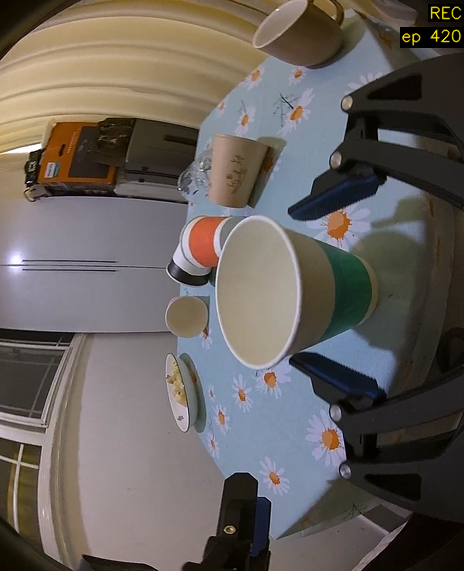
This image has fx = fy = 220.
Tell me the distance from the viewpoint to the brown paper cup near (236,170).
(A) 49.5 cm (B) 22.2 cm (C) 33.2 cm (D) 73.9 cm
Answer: (B) 22.2 cm
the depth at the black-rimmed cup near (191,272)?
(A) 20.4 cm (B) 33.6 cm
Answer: (B) 33.6 cm
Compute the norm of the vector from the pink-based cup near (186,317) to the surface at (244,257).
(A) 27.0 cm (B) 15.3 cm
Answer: (A) 27.0 cm
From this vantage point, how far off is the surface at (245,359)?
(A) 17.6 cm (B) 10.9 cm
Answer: (B) 10.9 cm
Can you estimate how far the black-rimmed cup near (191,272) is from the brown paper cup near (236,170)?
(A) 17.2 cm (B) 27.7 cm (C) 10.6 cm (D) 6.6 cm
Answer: (A) 17.2 cm
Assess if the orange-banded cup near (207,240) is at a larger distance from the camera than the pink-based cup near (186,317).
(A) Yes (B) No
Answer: (B) No
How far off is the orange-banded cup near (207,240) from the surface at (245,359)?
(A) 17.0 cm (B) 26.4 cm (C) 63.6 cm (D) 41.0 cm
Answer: (A) 17.0 cm
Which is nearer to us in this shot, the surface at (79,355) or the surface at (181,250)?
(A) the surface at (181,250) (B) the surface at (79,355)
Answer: (A) the surface at (181,250)
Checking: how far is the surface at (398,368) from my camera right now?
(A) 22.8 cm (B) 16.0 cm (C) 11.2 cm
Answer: (C) 11.2 cm
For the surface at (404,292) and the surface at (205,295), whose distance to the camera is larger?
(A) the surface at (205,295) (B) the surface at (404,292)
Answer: (A) the surface at (205,295)
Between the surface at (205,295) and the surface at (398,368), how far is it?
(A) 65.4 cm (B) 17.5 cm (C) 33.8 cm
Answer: (C) 33.8 cm
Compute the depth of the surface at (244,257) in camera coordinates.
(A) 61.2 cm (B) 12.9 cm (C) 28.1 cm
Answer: (B) 12.9 cm
